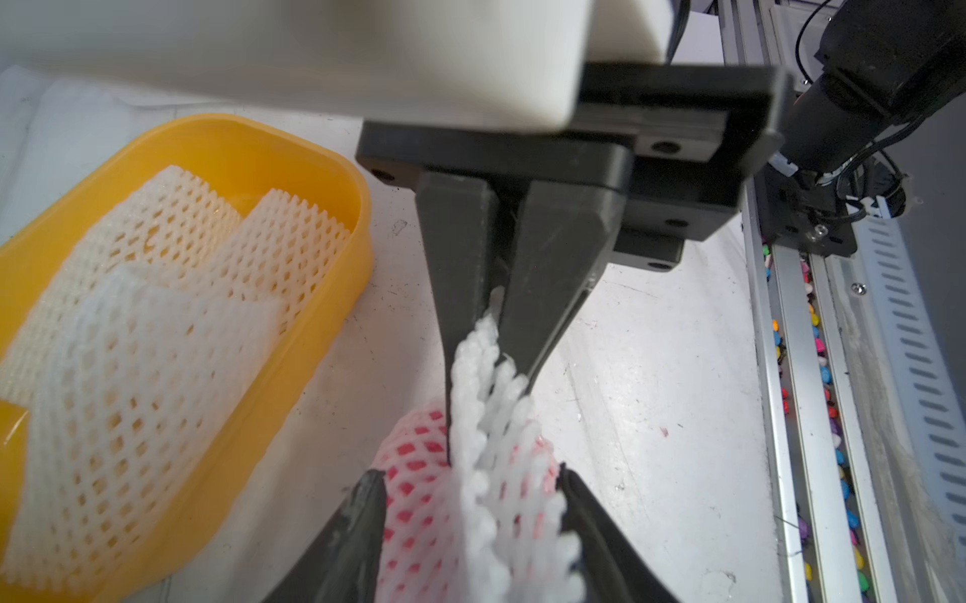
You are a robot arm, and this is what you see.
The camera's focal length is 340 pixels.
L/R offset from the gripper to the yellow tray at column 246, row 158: left: 162 mm
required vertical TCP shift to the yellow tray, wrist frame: up: 62 mm
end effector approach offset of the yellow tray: 194 mm
